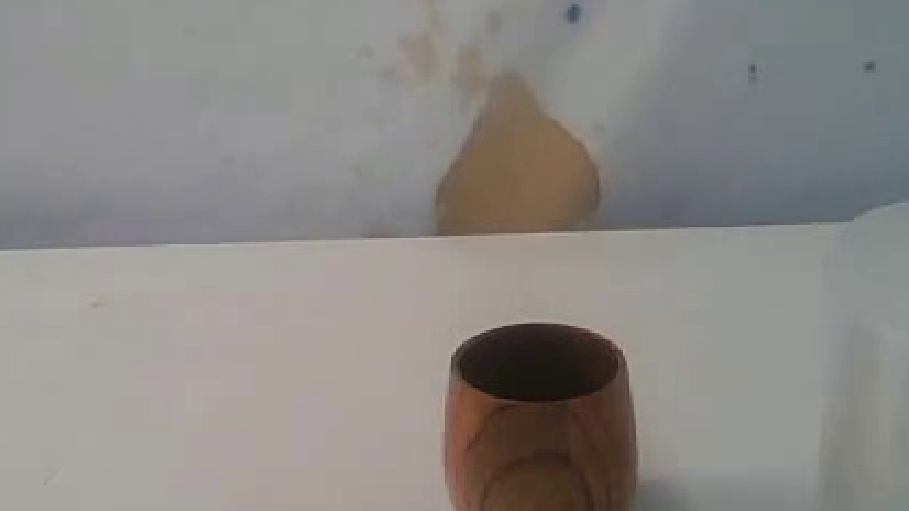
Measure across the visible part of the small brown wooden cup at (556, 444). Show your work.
True size ≈ 7.0 cm
Edges: (445, 444), (634, 444)
Size in pixels = 634 - 445 = 189 px
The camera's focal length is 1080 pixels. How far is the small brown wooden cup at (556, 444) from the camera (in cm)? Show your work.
Distance from the camera = focal length × true size / size in pixels = 1080 × 7.0 / 189 = 40.0 cm
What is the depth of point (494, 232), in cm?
77.6
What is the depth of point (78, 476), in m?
0.510
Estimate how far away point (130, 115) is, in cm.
77.7
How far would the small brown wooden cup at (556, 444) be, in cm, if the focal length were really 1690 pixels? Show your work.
Distance from the camera = focal length × true size / size in pixels = 1690 × 7.0 / 189 = 62.6 cm
